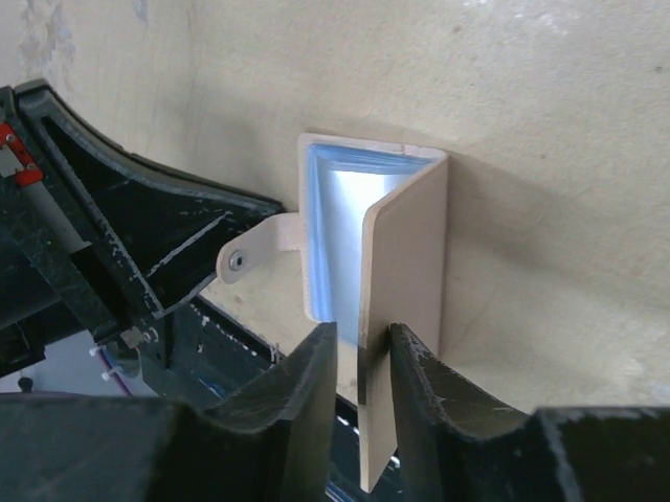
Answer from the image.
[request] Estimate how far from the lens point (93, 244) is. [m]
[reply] 0.177 metres
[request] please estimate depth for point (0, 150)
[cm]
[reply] 14.7 centimetres
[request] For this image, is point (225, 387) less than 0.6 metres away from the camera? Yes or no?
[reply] yes
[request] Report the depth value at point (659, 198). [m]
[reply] 0.138 metres
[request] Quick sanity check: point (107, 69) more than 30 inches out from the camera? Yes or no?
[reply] no
